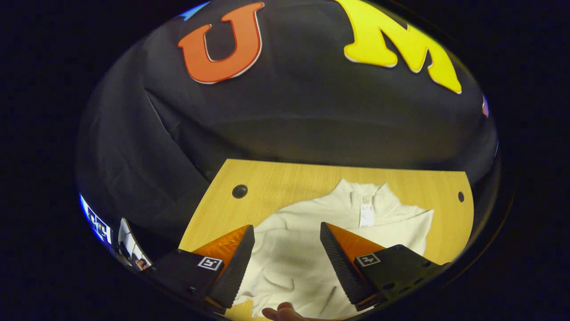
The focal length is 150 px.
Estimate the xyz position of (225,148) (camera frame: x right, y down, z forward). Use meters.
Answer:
(-0.242, -0.071, 0.539)

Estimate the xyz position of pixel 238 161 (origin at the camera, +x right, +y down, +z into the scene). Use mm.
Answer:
(-199, -12, 571)

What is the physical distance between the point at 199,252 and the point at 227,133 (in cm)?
45.8

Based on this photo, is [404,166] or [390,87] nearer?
[390,87]

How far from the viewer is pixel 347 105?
0.953 ft

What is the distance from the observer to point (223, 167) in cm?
55.6

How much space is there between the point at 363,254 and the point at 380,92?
1.129 ft

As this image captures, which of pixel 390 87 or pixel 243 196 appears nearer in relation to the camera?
pixel 390 87

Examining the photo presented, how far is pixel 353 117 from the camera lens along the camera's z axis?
12.22 inches

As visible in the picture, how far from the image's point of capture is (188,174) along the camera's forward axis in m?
0.643

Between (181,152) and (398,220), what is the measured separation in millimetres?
910

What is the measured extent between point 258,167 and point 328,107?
1.113 ft

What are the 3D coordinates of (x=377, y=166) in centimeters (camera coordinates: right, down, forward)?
(31.9, 0.7, 42.3)

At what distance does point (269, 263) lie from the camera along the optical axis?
260 millimetres

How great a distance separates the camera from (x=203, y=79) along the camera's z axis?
28.8 centimetres

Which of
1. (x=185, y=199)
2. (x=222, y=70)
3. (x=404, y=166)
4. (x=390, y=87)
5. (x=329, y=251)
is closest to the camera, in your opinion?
(x=329, y=251)

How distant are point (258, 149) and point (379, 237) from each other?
486mm

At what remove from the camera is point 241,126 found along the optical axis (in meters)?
0.422

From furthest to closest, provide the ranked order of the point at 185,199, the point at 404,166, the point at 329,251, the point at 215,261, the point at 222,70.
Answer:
1. the point at 185,199
2. the point at 404,166
3. the point at 222,70
4. the point at 329,251
5. the point at 215,261

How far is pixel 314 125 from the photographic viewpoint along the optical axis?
36.2 centimetres

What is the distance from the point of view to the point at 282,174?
0.478m

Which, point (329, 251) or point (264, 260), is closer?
point (329, 251)

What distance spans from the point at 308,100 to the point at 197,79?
33.5 centimetres
